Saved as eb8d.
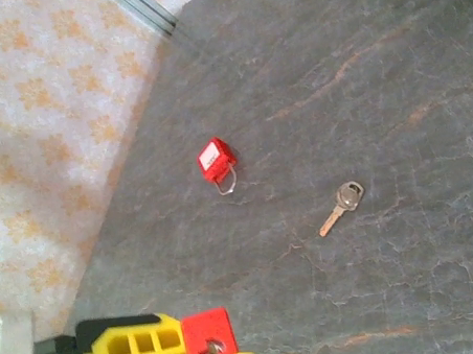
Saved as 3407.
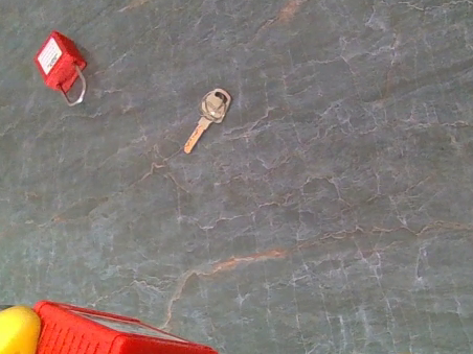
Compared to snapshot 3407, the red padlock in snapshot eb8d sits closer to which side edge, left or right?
Right.
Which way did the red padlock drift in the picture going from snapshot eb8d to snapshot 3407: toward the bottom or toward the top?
Toward the top.
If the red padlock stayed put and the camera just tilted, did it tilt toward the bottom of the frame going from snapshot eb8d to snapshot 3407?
Yes.
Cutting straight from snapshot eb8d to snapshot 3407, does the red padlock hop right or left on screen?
Left.
